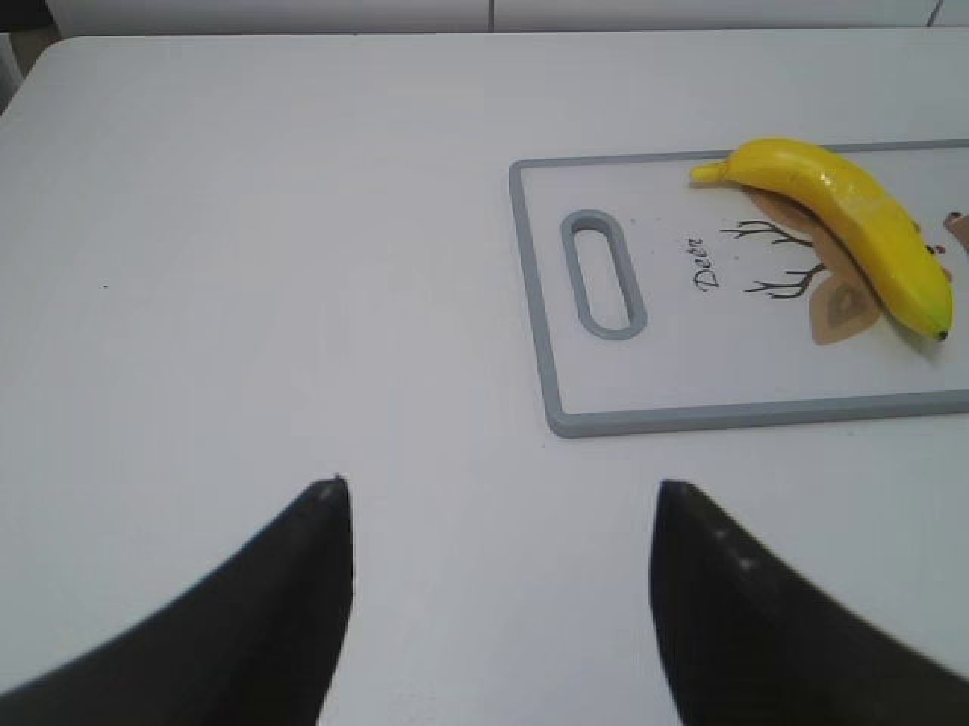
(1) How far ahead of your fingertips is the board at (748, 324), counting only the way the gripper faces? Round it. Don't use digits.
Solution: thirty-one centimetres
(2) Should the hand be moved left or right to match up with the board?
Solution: right
